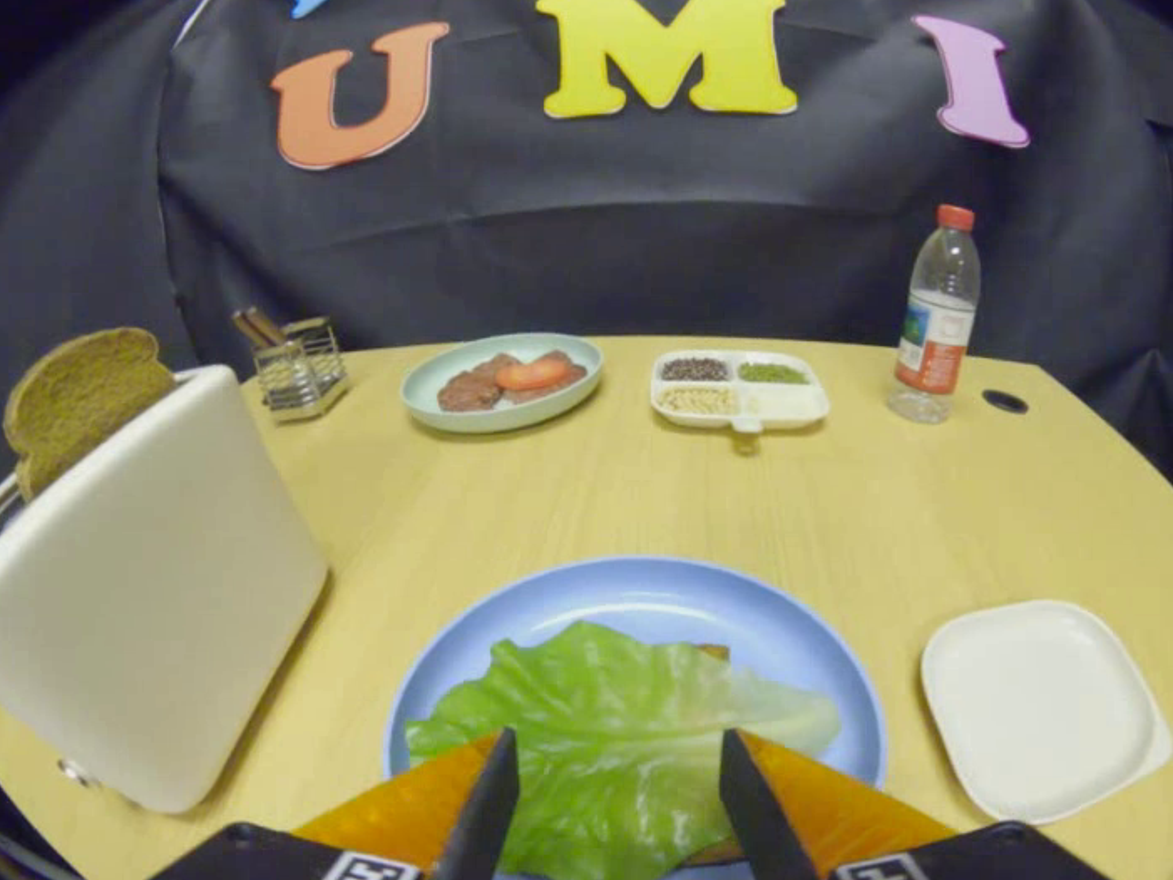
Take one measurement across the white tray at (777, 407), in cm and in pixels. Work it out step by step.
Real size ≈ 16.7 cm
Opposite edges: (649, 387), (825, 395)
Size in the image = √((825 − 649)² + (395 − 387)²) = 176 px
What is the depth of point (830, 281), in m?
0.694
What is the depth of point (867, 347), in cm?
64.2
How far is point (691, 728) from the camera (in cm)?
19.1
